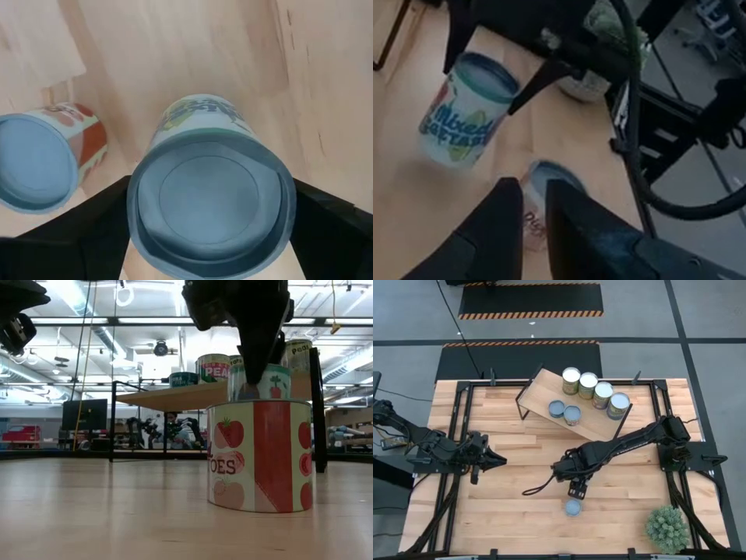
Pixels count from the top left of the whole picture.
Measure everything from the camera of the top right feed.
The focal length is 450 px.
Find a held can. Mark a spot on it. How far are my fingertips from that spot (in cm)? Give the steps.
Where the fingertips would meet: at (539, 202), depth ≈ 11.0 cm
Held can: at (463, 111), depth ≈ 36.6 cm
Ahead = object depth - fingertip depth = 36.6 - 11.0 = 25.6 cm
Right of the fingertips ≈ -3.8 cm
Down from the fingertips ≈ -2.9 cm
Straight-line distance = √(ahead² + right² + down²) = √(25.6² + (-3.8)² + (-2.9)²) = 26.0 cm
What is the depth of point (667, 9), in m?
0.688
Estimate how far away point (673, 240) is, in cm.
202.7
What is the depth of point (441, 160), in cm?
39.2
